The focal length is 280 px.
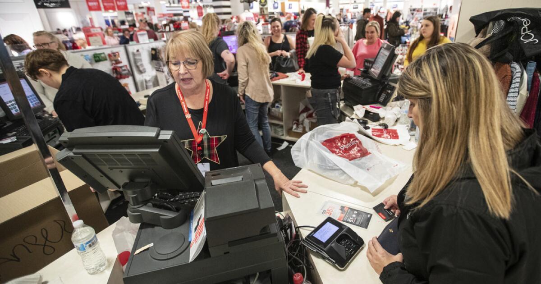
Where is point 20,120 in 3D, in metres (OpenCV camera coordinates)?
(-2.16, -0.19, 2.39)

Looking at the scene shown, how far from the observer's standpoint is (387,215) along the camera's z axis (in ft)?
4.08

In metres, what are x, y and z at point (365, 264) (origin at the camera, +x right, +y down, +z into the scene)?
(0.35, 0.45, 1.02)

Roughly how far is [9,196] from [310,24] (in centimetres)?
349

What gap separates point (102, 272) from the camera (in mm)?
988

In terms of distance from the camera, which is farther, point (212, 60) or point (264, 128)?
point (264, 128)

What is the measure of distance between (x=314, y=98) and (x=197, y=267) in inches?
94.2

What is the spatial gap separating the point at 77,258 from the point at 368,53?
143 inches

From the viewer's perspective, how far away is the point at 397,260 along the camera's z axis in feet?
3.08

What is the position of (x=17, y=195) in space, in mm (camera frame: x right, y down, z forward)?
(-1252, 264, 1370)

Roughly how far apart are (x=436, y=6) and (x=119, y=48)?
38.8ft

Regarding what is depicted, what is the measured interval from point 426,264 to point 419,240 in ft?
0.32

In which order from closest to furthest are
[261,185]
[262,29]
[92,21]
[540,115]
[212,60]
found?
[261,185], [212,60], [540,115], [262,29], [92,21]

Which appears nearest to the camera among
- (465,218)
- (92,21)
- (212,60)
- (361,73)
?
(465,218)

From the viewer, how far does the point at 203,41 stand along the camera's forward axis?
1323 millimetres

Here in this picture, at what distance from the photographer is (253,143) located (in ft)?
4.83

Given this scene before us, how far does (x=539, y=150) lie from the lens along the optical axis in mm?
665

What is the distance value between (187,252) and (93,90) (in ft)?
4.82

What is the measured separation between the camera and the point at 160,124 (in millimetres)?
1312

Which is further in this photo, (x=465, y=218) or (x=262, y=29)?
(x=262, y=29)

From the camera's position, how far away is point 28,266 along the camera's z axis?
1434mm

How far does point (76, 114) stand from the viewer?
5.55ft

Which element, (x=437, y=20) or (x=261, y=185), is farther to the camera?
(x=437, y=20)
